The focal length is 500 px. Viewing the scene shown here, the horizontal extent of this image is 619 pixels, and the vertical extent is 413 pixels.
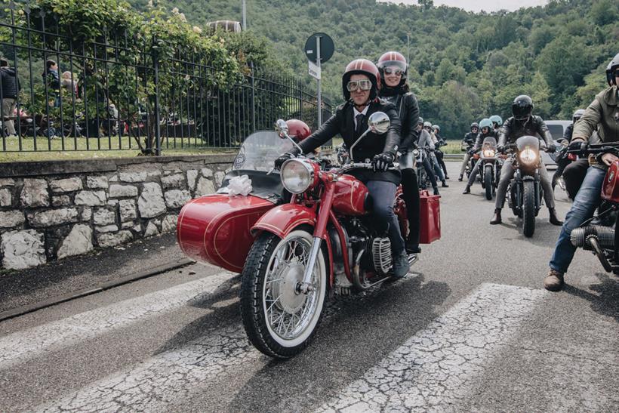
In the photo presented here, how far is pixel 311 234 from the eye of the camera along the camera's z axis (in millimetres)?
3416

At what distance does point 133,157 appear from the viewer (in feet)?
21.9

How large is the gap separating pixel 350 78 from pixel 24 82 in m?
4.11

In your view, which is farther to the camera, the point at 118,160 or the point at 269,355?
the point at 118,160

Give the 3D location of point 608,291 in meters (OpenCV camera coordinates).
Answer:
(2.62, 0.75, 4.34)

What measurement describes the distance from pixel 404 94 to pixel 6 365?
4.07 metres

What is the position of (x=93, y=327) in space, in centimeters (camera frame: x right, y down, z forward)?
(-167, 93, 381)

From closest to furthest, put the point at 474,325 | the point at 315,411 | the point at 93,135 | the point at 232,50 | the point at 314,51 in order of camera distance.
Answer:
1. the point at 315,411
2. the point at 474,325
3. the point at 93,135
4. the point at 314,51
5. the point at 232,50

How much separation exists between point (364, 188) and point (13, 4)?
4660 mm

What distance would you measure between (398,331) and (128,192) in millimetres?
4371

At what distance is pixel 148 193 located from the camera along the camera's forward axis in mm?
6820

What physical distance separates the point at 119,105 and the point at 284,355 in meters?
5.43

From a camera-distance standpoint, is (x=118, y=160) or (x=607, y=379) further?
(x=118, y=160)

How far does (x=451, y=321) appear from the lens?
3.76 metres

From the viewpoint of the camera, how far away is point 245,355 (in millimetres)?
3230

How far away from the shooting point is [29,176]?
17.5 feet

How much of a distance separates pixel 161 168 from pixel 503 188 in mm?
5374

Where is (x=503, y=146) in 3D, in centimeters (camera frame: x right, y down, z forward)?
(323, -99, 823)

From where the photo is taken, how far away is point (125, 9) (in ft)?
23.6

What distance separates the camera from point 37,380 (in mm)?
2967

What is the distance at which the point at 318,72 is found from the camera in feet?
31.2

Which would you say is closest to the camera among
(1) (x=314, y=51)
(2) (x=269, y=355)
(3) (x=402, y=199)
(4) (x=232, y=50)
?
(2) (x=269, y=355)

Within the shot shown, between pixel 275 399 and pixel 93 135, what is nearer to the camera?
pixel 275 399
